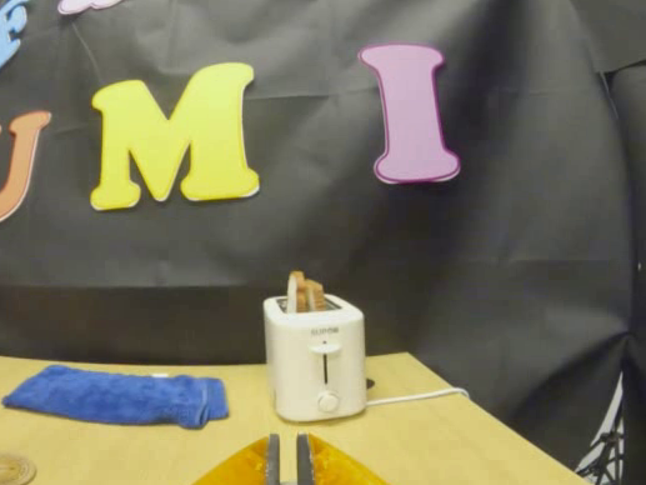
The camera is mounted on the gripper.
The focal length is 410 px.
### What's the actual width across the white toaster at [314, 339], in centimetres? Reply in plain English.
The width across the white toaster at [314, 339] works out to 12.7 centimetres.

